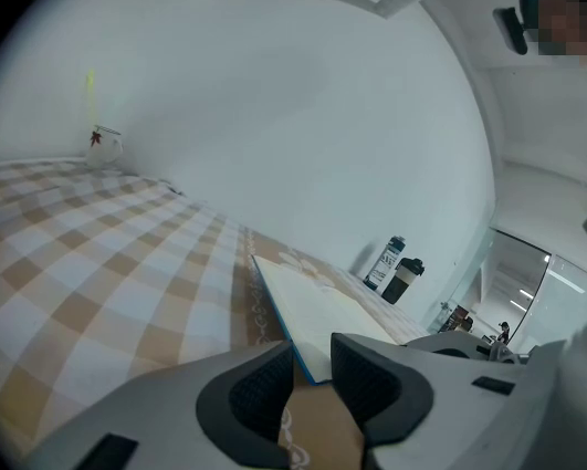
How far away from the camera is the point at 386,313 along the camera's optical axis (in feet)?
1.39

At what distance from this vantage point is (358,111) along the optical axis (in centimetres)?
49.3

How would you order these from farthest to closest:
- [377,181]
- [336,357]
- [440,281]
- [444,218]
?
[440,281]
[444,218]
[377,181]
[336,357]

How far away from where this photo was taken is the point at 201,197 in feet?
1.53

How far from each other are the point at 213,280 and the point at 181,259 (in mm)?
54

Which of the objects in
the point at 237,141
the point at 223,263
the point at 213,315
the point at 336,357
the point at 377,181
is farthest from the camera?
the point at 377,181

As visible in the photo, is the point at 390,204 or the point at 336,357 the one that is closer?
the point at 336,357

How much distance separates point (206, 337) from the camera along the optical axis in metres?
0.12

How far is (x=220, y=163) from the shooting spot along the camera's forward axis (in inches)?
17.80

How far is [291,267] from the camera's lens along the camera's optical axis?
1.308ft

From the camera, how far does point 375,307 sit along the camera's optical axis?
1.402 feet

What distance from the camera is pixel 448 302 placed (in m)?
1.24

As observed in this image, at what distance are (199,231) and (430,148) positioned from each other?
1.01 metres

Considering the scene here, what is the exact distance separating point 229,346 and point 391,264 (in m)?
0.68

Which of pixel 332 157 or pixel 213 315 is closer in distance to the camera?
pixel 213 315

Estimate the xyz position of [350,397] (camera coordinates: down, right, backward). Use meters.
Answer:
(0.086, 0.028, -0.061)

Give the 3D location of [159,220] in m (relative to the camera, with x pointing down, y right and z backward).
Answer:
(-0.029, -0.236, -0.257)

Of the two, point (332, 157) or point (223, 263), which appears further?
point (332, 157)

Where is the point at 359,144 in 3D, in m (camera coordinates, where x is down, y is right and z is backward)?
(-0.334, 0.231, -0.537)

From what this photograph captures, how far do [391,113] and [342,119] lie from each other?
247 mm

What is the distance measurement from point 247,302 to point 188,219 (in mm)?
242

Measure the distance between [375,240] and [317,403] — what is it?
2.314 feet

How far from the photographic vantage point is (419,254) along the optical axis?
2.769ft
